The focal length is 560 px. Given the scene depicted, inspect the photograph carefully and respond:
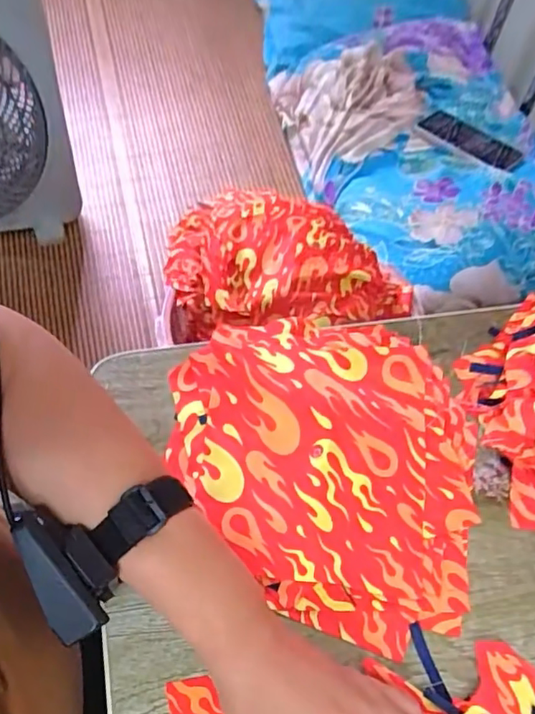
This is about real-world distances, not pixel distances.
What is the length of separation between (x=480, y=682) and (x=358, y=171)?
86.6 cm

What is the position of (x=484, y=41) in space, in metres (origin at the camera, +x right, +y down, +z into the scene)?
(0.388, -0.523, 1.339)

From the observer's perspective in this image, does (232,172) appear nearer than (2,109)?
No

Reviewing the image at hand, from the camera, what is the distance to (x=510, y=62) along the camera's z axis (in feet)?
4.49

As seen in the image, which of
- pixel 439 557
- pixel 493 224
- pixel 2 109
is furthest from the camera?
pixel 493 224

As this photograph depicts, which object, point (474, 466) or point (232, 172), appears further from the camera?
point (232, 172)

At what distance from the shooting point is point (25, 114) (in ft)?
2.82

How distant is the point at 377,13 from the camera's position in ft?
4.31

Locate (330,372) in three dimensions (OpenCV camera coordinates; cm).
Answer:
(4.3, 2.3, 41.9)

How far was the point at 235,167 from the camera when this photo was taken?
3.724ft

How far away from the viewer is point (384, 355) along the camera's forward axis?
0.42m

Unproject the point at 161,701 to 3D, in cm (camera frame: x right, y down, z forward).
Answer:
(-6.2, 20.2, 27.7)

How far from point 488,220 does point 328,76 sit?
0.40 meters

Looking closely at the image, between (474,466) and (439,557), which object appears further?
(474,466)

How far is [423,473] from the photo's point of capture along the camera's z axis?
1.246 ft

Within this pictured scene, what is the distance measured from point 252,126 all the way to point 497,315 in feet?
2.53

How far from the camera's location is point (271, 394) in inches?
15.49

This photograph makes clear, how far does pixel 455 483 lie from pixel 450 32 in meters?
1.14

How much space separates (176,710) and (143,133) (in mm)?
1053

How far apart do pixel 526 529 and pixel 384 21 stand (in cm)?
115.9

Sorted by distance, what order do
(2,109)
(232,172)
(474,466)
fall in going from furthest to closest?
(232,172), (2,109), (474,466)

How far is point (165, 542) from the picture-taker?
0.27 metres

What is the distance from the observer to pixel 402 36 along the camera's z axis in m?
1.28
